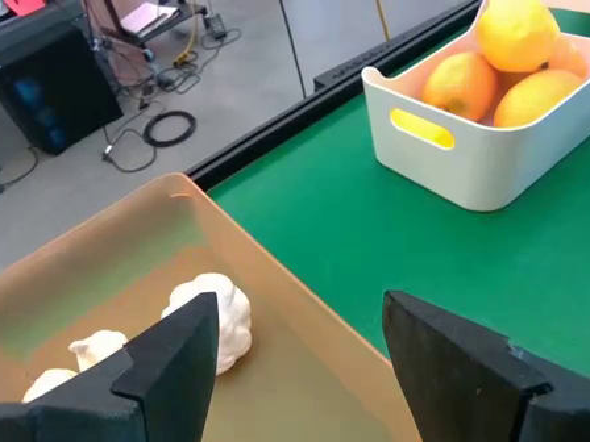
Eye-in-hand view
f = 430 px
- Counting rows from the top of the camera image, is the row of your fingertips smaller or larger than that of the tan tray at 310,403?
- Smaller
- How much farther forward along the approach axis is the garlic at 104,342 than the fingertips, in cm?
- About 14.4 cm
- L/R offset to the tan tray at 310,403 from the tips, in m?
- 0.020 m right
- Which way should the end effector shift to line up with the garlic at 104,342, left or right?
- Left
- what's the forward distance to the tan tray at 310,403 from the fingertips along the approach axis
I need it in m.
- About 0.110 m
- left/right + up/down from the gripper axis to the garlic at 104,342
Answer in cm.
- 11.2 cm left, then 10.4 cm down
